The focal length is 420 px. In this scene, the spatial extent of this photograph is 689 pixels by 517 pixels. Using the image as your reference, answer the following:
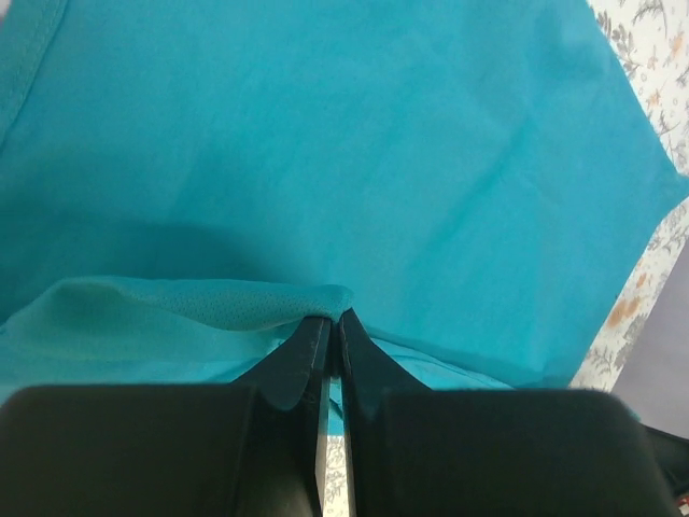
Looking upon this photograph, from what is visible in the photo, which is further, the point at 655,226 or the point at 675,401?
the point at 675,401

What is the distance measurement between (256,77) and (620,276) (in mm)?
474

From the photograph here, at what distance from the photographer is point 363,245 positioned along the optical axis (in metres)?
0.253

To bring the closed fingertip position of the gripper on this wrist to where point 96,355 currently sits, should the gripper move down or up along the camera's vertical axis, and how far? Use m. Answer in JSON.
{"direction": "down", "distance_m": 0.023}

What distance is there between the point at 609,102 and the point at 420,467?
1.344 ft

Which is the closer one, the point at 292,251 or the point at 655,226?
the point at 292,251

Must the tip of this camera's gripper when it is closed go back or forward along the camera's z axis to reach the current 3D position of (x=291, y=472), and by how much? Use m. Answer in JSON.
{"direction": "back", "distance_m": 0.094}

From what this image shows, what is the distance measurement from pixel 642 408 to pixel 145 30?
2.466ft

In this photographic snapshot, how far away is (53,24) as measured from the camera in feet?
0.474

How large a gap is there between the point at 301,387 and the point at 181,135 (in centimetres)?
14.0

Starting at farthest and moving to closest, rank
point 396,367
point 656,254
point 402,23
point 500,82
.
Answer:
1. point 656,254
2. point 500,82
3. point 402,23
4. point 396,367

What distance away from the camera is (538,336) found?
420mm

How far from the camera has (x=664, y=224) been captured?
19.70 inches

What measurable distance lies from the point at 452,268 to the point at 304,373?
24.1cm

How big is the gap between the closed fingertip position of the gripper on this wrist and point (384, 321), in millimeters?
144

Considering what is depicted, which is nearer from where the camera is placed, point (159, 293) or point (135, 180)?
point (159, 293)

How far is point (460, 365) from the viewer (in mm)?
358

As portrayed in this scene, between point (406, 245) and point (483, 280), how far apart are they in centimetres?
9.9

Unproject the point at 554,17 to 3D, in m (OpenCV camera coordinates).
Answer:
(0.143, -0.159, 0.272)

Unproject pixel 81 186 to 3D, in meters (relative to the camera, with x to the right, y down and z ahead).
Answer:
(-0.101, -0.030, 0.166)

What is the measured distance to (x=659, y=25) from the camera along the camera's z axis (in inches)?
13.62

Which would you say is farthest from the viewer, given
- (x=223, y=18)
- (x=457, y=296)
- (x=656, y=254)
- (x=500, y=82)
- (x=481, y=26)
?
(x=656, y=254)

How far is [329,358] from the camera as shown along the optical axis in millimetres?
95

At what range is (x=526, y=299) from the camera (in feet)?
1.252

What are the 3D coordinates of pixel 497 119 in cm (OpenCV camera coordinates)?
(10.7, -9.5, 27.7)

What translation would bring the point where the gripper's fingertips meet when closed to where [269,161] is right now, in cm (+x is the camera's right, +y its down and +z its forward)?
(-3.1, -6.7, 5.4)

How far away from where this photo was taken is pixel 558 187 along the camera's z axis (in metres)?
0.347
